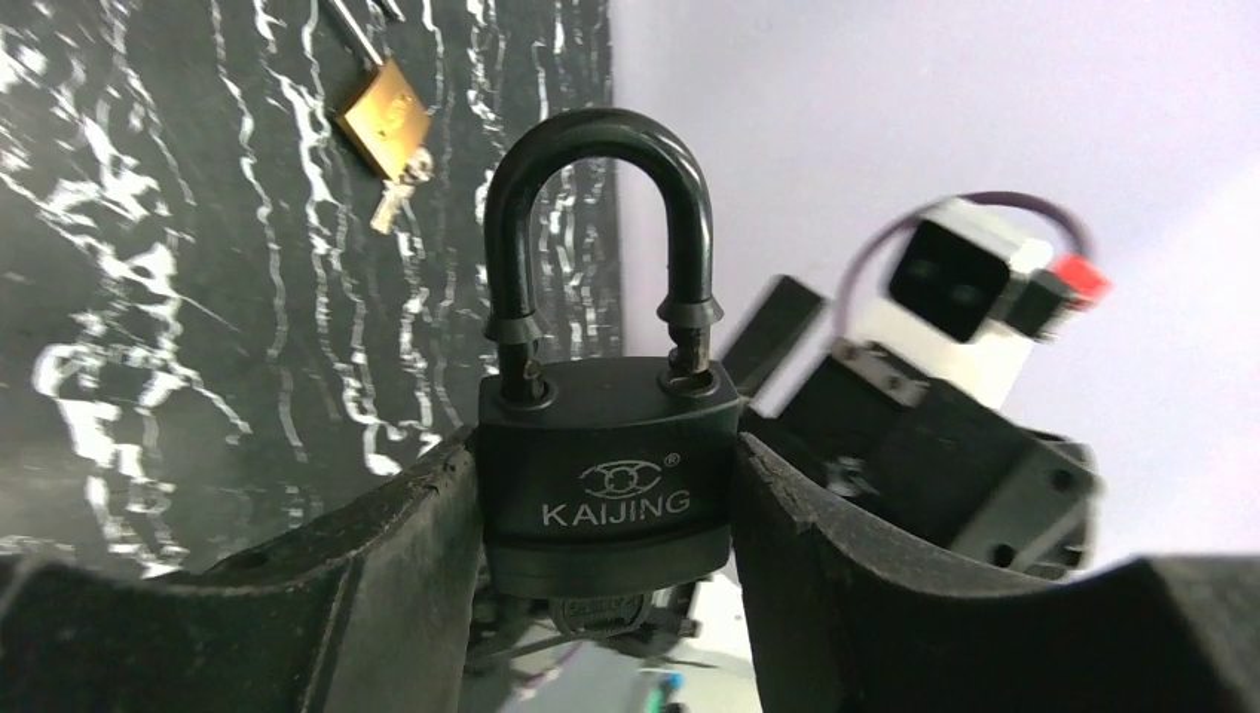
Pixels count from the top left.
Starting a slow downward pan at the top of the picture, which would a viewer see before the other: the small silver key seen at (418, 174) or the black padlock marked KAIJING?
The small silver key.
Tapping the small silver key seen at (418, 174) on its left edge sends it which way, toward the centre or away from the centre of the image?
Toward the centre.
